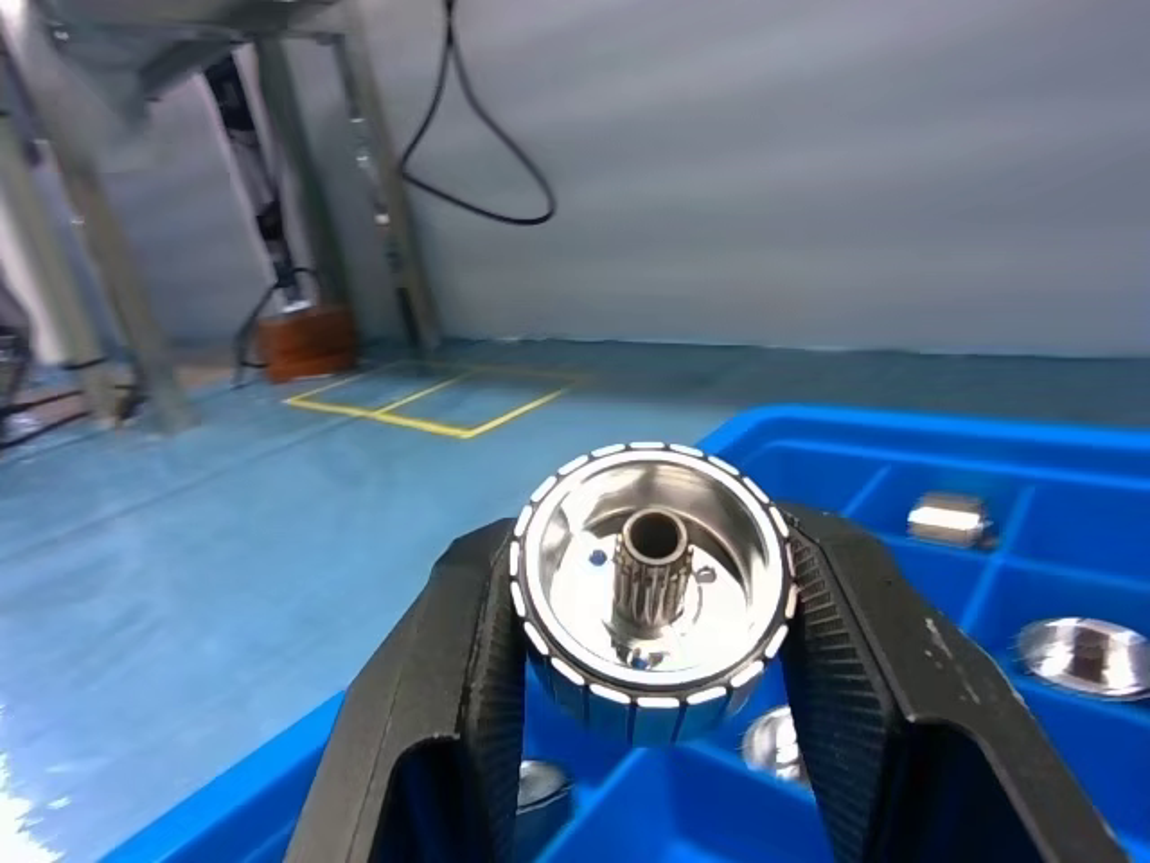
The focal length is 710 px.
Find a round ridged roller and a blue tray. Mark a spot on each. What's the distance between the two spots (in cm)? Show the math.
Round ridged roller: pixel (653, 588), depth ~ 7.8 cm
Blue tray: pixel (1064, 489), depth ~ 22.1 cm
Offset across the image ~ 14.5 cm
Depth offset = 22.1 - 7.8 = 14.3 cm
Distance = sqrt(offset across the image**2 + depth offset**2) = sqrt(14.5**2 + 14.3**2) = 20.4 cm
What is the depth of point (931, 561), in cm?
21.1
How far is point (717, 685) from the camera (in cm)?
7.5
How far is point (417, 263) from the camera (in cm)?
89.9
